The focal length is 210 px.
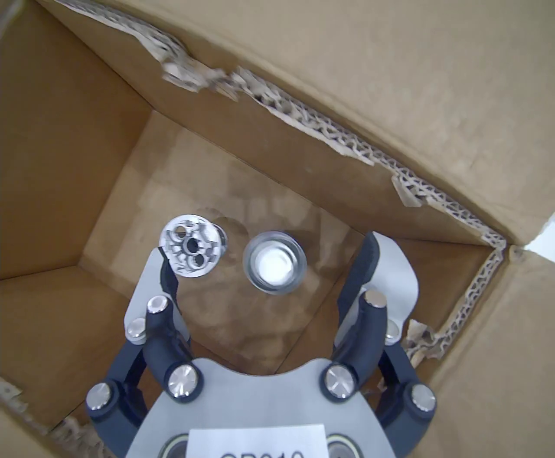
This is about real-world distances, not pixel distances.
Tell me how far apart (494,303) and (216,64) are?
16.6 cm

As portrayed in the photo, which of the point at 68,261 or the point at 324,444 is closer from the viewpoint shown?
the point at 324,444

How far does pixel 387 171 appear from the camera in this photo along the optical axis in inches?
3.57

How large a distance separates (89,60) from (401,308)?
0.264 metres

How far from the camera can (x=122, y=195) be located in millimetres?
251

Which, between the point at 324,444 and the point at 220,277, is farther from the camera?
the point at 220,277

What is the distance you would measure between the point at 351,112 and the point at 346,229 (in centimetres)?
17.5

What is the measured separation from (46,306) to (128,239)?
0.098 m

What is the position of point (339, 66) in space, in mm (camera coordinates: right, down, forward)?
(27, -64, 80)

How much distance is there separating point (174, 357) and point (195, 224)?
14.0cm

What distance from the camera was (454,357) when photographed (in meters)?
0.089

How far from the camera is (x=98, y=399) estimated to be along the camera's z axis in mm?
60

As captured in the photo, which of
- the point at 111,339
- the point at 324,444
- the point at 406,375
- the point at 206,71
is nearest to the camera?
the point at 324,444

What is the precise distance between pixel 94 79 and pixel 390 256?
0.825ft

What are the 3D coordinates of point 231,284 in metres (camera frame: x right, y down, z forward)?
(-0.048, 0.069, 0.247)

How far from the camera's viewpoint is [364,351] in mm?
64

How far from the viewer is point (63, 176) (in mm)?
184

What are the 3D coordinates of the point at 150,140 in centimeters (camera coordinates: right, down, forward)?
(-14.5, -10.3, 24.6)

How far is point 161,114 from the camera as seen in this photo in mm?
243

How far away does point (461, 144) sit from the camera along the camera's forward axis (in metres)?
0.080

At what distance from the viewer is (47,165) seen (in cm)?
16.6

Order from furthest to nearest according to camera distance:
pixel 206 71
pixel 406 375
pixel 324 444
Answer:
pixel 206 71 → pixel 406 375 → pixel 324 444

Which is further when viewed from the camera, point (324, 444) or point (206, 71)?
point (206, 71)
